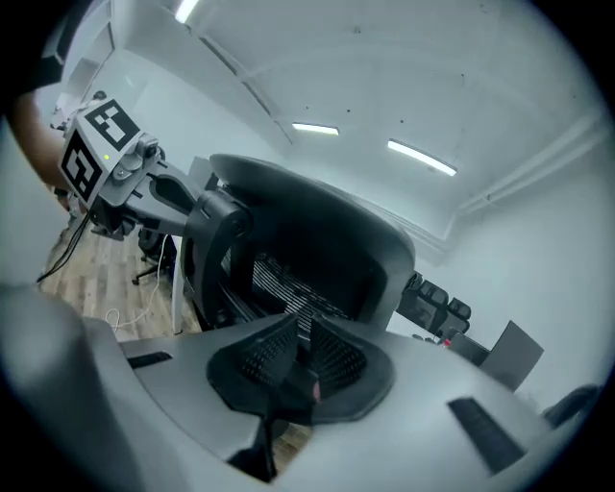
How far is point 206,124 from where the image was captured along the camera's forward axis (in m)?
2.321

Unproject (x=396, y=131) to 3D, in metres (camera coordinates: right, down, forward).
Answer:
(1.726, -2.234, 2.181)

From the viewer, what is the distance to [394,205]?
10.345 feet

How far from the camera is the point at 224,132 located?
2.745 meters

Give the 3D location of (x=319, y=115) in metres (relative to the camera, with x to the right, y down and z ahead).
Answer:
(0.255, -3.105, 2.834)

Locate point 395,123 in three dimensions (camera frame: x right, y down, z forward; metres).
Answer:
(1.628, -2.275, 2.023)

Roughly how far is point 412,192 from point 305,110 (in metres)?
3.304

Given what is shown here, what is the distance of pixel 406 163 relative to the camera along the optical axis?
290.5 cm

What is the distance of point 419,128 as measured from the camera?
179.1 cm

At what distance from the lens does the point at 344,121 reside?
8.781 ft

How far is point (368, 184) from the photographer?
3.423m

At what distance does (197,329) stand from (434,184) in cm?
479.8

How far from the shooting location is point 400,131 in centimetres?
212.2

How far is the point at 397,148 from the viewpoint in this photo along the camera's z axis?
1.979 meters

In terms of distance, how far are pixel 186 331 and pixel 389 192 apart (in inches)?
168.58
